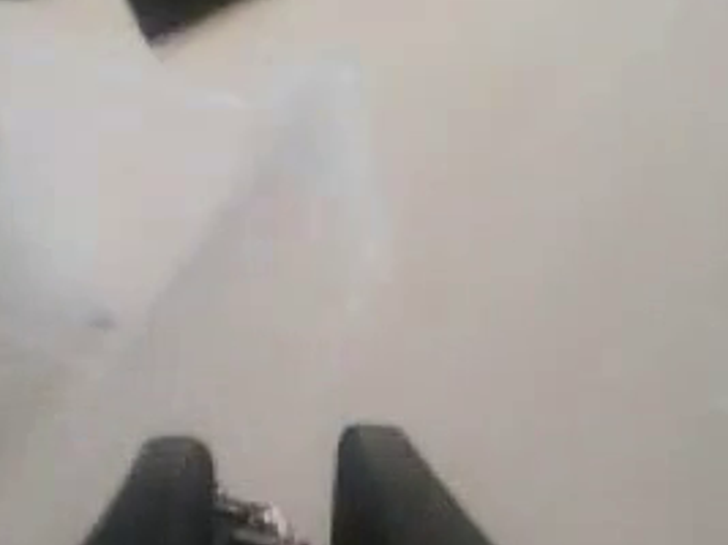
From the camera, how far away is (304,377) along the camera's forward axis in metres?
0.385

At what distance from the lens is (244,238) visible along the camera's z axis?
1.381ft

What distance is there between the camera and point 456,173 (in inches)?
16.63

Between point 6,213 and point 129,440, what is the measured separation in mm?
104

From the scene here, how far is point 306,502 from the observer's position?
1.183 feet

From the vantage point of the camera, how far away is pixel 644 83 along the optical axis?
0.432 meters

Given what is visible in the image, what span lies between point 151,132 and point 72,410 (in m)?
0.110

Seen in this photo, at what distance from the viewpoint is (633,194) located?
0.406m

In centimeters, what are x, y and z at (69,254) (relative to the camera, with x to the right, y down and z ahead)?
(-9.5, -0.6, 42.7)

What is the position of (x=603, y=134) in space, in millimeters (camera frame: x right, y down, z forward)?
(74, -43, 422)

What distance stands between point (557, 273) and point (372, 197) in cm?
6.5

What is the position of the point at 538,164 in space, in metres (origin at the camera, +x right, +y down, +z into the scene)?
(0.054, -0.033, 0.419)

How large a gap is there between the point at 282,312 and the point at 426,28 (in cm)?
12.4

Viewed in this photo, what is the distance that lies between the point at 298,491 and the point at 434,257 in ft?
0.278

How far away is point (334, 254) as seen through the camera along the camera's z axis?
1.347 feet

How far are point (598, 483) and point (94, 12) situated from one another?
267mm

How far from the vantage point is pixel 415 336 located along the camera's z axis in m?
0.388

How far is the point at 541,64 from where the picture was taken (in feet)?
1.458
